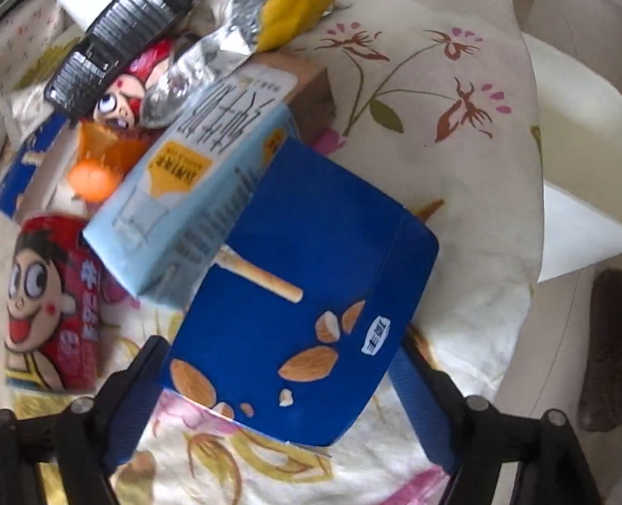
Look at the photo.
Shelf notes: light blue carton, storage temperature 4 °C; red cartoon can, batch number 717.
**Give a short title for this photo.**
Gripper among snacks and drinks

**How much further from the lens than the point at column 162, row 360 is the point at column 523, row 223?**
Approximately 27 millimeters

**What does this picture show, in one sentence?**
A black two-fingered gripper is around a blue box with almonds printed on it, above a flowered cloth with a red cartoon can, a light blue carton and other packaged items.

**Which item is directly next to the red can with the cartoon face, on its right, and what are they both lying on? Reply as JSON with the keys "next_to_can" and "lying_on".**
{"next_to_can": "light blue carton", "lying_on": "flowered cloth"}

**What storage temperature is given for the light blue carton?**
4 °C

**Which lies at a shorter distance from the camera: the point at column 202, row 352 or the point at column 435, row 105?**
The point at column 202, row 352

